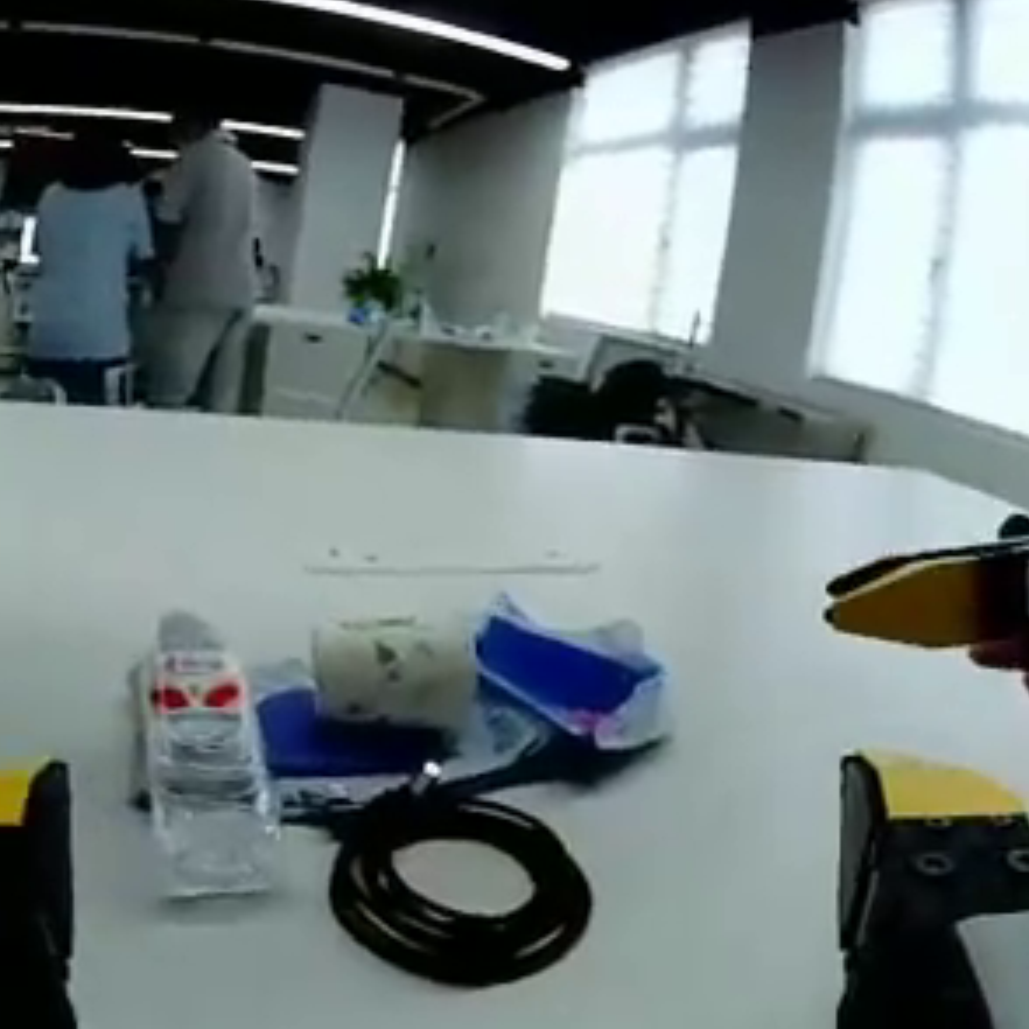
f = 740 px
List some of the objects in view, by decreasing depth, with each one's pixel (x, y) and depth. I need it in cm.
green potted plant: [372, 288]; 386.6 cm
blue plastic package: [600, 687]; 41.9 cm
blue plastic package: [299, 740]; 37.5 cm
white paper roll: [390, 670]; 37.1 cm
clear plastic bottle: [215, 813]; 28.9 cm
coiled black cable: [372, 904]; 26.6 cm

